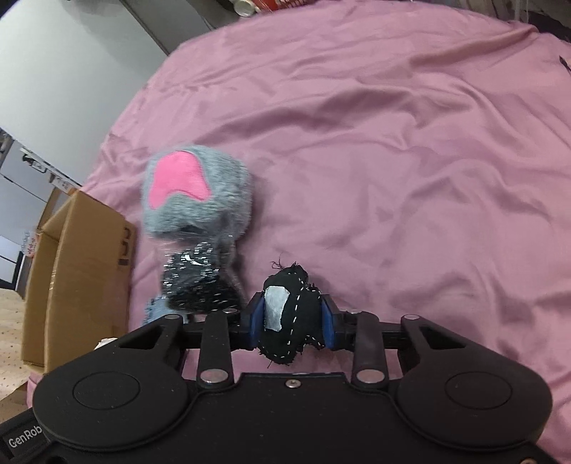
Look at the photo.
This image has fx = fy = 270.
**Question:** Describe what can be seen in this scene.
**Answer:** A pinkish-mauve cloth covers most of the surface, with a brown cardboard box at the left. Near the box are a fuzzy grey object with a pink patch and some dark fluffy items. The black gripper is at the bottom, with a dark fuzzy object between its fingers.

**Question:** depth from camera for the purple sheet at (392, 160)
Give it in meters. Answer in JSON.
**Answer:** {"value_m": 0.181}

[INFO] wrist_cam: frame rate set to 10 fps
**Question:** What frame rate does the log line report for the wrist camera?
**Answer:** 10 fps

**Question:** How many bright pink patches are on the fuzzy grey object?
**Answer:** There is one bright pink patch.

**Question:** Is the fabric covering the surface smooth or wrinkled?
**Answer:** Wrinkled

